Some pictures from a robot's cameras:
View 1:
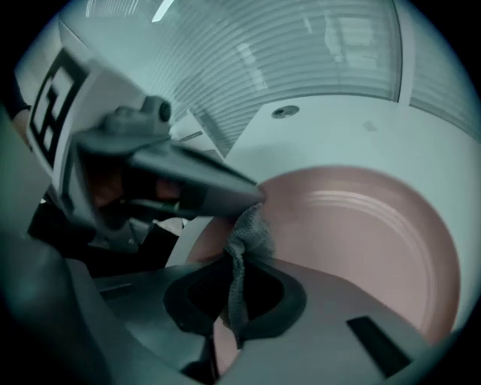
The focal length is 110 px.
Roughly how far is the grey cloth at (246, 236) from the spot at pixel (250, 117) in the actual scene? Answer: 0.453 m
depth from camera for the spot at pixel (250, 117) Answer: 0.395 m
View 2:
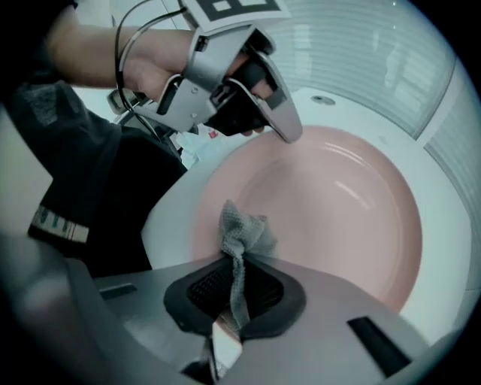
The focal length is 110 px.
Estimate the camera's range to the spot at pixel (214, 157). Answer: 0.192 m
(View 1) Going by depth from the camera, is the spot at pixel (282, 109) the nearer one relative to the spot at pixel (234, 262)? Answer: No
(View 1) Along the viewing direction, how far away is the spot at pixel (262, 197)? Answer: 0.099 m
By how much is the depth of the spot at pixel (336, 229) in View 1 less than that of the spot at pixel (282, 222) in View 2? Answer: 0.038 m
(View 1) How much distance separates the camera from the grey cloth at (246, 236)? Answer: 0.101 m
